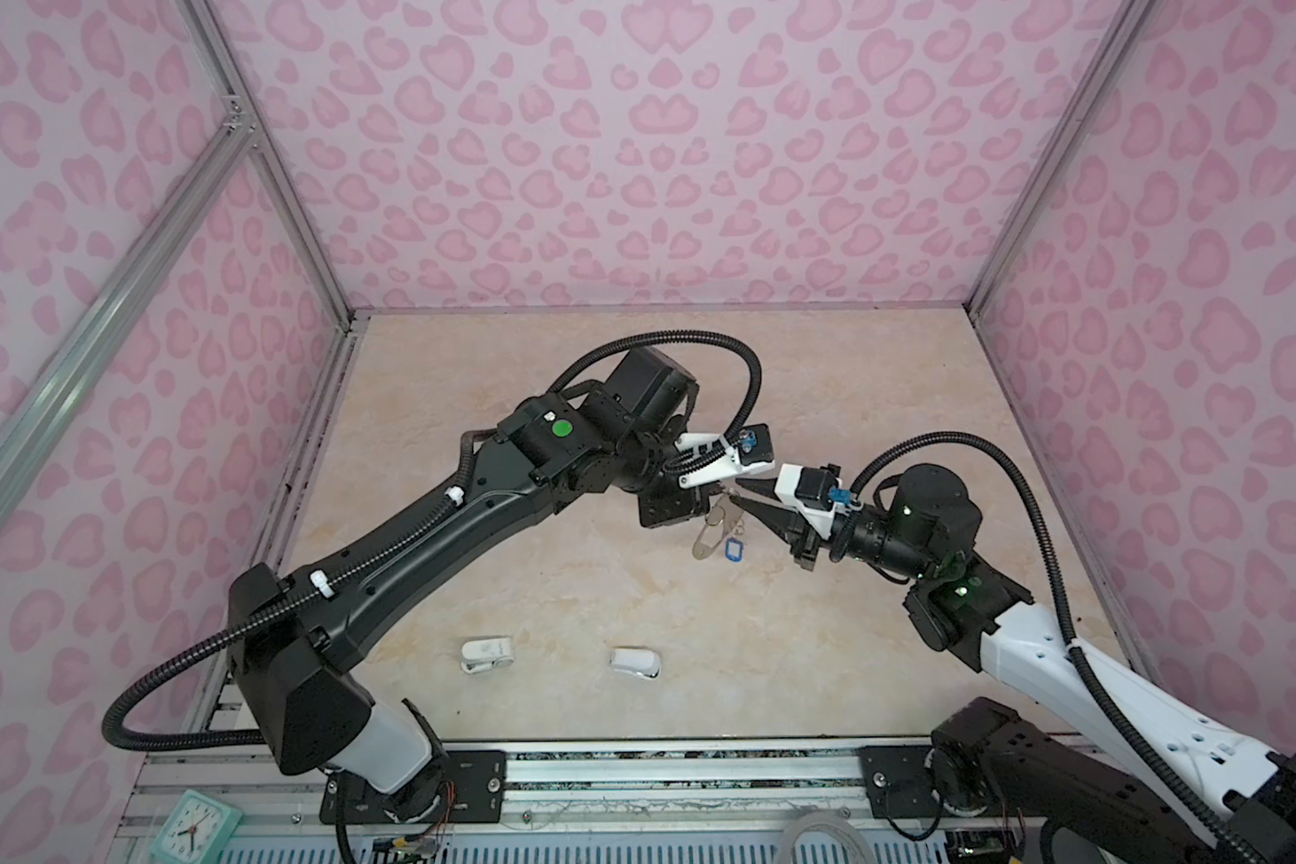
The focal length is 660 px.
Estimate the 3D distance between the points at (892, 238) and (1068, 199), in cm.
25.5
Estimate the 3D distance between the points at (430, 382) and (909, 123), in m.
0.857
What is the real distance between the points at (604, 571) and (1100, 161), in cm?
91.7
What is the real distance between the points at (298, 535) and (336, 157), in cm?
56.9
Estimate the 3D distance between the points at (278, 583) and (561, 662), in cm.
49.0
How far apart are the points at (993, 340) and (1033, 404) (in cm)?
15.5
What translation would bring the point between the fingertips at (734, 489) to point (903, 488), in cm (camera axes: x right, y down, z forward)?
13.1, -2.4, -12.7
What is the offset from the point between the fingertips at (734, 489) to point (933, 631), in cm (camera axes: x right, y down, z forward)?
15.8, 10.4, -12.6
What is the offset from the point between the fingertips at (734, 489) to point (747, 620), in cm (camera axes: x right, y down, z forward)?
4.2, 20.0, 15.1
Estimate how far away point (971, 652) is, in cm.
57.8
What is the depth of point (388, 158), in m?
1.019
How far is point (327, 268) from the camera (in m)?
1.168
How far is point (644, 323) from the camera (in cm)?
121.3
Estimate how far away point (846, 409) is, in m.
1.088
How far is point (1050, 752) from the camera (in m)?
0.598
